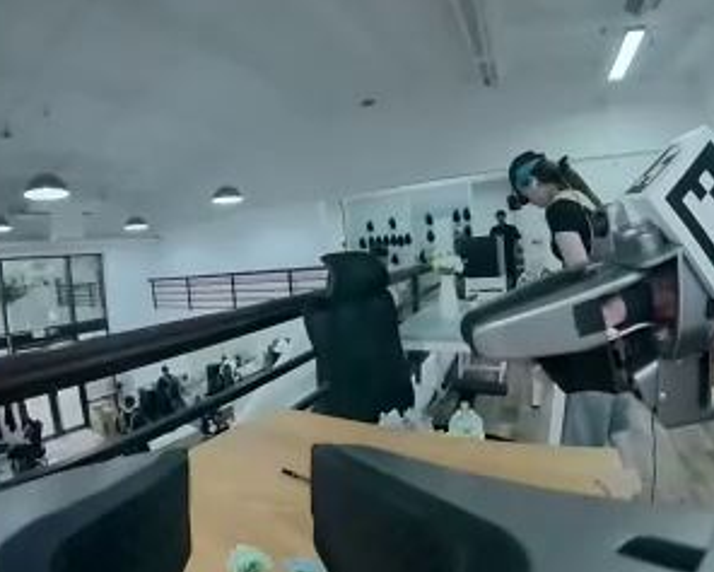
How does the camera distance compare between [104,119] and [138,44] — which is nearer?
[138,44]

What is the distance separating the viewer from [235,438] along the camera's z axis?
0.761 meters

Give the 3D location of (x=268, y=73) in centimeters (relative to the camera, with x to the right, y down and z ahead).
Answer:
(-99.6, -273.9, 417.0)

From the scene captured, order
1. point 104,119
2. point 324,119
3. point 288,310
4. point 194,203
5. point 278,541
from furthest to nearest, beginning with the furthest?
point 194,203 → point 324,119 → point 104,119 → point 288,310 → point 278,541

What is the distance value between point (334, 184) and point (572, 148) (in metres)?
3.750

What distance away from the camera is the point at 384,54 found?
419.6cm

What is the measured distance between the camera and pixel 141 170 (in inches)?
241.95

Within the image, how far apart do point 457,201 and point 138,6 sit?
592.0 cm

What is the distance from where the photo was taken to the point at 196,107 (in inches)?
180.22

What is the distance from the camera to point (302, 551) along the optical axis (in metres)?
0.437

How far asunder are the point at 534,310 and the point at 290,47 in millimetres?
4488

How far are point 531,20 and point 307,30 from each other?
8.213 feet

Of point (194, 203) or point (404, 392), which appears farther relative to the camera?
point (194, 203)

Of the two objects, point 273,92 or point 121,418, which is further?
point 121,418

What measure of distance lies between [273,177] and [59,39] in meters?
4.295

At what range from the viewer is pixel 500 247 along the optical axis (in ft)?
12.696

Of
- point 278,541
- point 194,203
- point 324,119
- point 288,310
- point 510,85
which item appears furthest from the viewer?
point 194,203

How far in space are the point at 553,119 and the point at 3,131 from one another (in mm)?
7680

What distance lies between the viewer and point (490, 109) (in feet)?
17.319

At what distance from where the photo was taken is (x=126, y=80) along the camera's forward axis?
338.9 cm

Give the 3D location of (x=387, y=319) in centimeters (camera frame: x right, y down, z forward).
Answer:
(11.7, 12.9, 143.6)

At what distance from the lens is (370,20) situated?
3440 mm

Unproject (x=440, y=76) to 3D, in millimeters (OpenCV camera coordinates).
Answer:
(1321, -2954, 4956)
